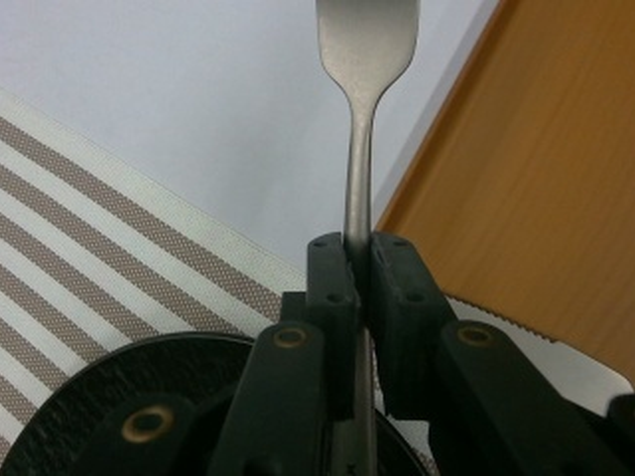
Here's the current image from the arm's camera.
The range from the camera to point (451, 363) is 63 millimeters.
The range from the camera to point (32, 423) is 189 millimeters.
The range from the camera to point (203, 42) is 227 millimeters.
The range from the camera to point (574, 175) is 172 millimeters.
The range from the camera to point (24, 431) is 189 millimeters.
The range from the camera to point (552, 363) is 159 millimeters.
